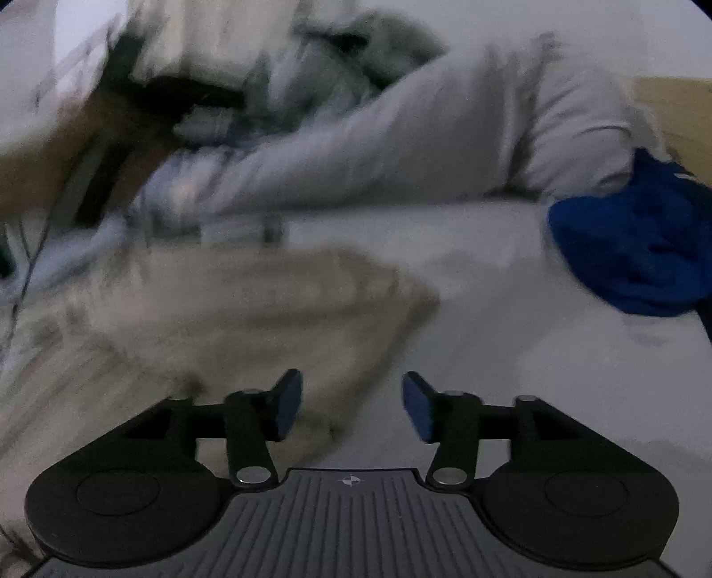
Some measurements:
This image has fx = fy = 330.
Has the spot at (589, 324) got more than 20 centimeters of space between it and the camera? Write 1 for yes and 0 for no. 1
Quick one: depth of the spot at (573, 282), in centimeters? Roughly is fine. Tell me briefly. Maybe 31 centimeters.
Let me know the depth of the spot at (464, 39). Report lengths in centimeters. Roughly is fine. Tell me briefly. 47 centimeters, roughly.
